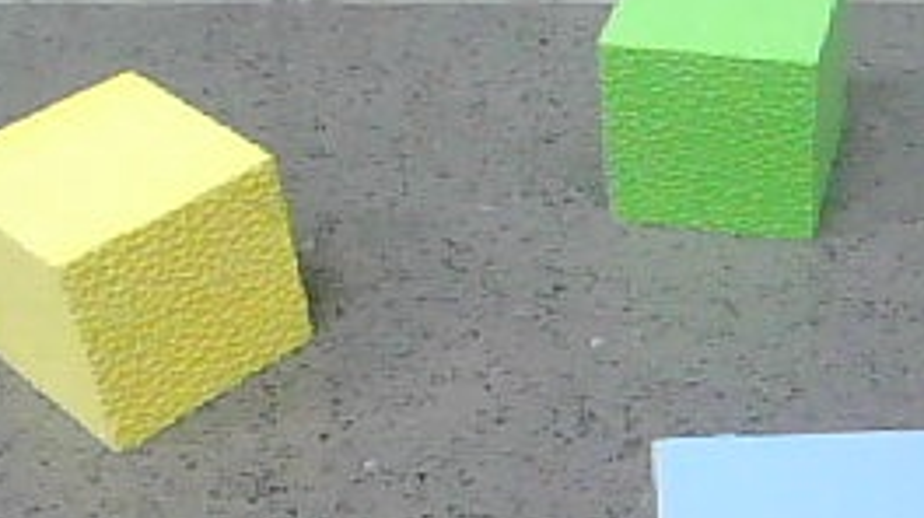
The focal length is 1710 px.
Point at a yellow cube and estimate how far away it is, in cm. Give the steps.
Location: (124, 257)
Edges: (60, 99), (202, 403)
Size in pixels = √((202 - 60)² + (403 - 99)²) = 336 px
Actual size ≈ 8.6 cm
Distance from the camera = focal length · actual size / size in pixels = 1710 · 8.6 / 336 = 43.8 cm
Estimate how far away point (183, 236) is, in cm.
41.1
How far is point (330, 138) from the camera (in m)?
0.53
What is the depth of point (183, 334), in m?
0.42
